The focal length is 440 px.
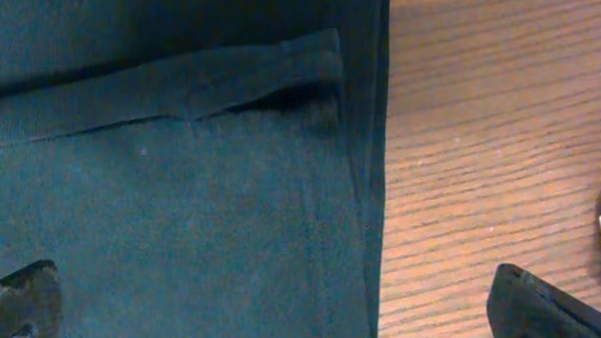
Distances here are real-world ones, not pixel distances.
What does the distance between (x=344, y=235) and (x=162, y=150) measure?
0.071 metres

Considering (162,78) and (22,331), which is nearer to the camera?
(22,331)

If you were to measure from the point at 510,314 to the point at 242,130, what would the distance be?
0.309ft

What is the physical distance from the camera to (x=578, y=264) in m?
0.183

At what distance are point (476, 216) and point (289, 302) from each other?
0.078 meters

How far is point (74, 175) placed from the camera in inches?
5.67

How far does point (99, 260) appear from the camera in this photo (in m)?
0.152

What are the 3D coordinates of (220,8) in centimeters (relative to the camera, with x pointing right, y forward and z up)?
(-2.6, 13.9, 5.3)

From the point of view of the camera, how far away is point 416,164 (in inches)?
6.40

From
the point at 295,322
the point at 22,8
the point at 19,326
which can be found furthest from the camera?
the point at 295,322

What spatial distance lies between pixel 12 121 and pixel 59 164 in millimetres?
20

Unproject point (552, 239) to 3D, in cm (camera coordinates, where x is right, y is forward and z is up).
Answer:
(9.8, 17.9, -2.7)

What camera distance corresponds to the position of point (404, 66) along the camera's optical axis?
6.04 inches

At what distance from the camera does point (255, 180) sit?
153mm

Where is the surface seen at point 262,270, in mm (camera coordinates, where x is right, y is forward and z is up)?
(-14, 161, -37)

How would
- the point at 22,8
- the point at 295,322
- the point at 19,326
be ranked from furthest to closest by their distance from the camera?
the point at 295,322 → the point at 22,8 → the point at 19,326

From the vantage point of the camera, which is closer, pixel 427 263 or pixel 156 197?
pixel 156 197

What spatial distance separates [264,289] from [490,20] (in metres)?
0.126

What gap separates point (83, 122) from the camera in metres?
0.140

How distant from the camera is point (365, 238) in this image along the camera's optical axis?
0.540 feet

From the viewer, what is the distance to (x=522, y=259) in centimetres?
17.9

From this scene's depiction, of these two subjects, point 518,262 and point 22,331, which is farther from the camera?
point 518,262

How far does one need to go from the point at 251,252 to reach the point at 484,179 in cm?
9.1
